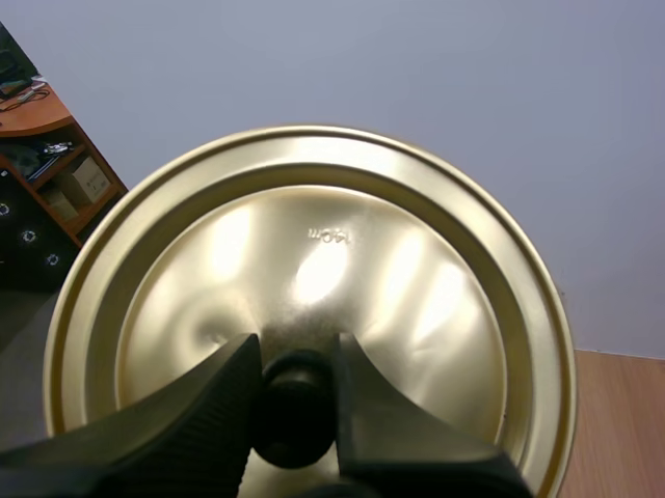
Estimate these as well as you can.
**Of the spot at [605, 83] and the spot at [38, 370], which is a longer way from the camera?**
the spot at [38, 370]

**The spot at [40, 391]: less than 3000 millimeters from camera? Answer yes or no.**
yes

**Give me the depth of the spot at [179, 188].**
151 millimeters

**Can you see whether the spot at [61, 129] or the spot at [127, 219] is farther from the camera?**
the spot at [61, 129]

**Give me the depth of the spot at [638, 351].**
523 millimeters

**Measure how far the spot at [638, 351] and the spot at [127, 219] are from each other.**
617 millimeters

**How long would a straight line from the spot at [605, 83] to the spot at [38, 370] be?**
2105 millimeters

